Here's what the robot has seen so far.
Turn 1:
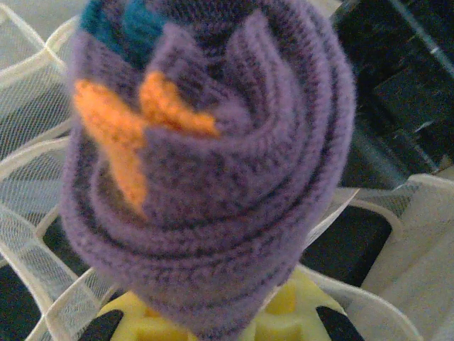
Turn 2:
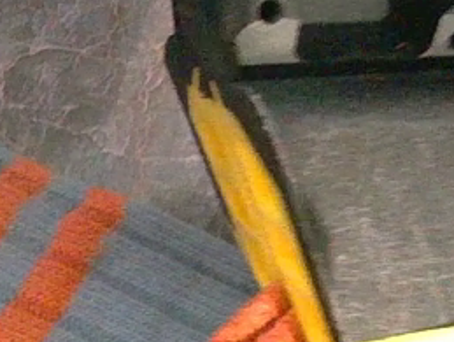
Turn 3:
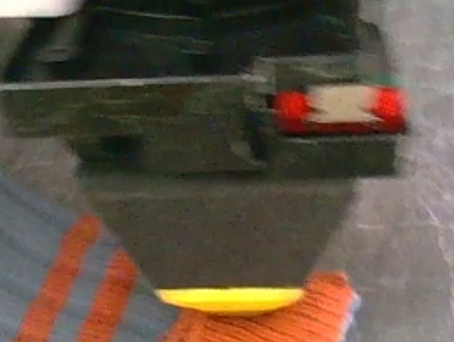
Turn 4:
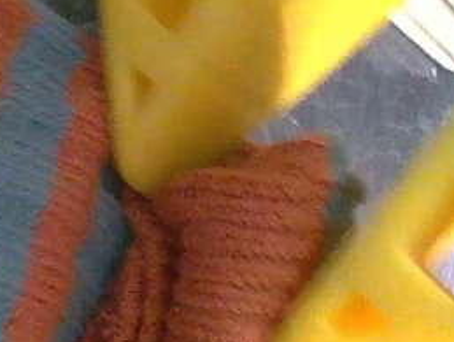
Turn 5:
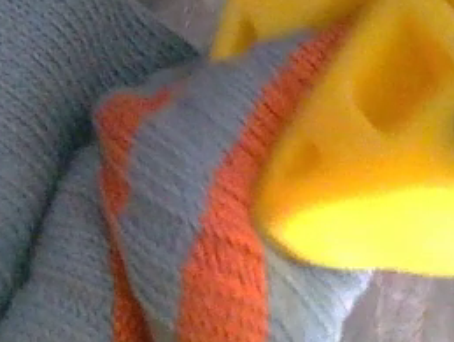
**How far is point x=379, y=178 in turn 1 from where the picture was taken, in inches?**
4.0 in

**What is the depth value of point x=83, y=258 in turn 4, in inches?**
4.0 in

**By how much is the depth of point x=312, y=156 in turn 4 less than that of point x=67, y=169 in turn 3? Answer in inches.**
5.7 in

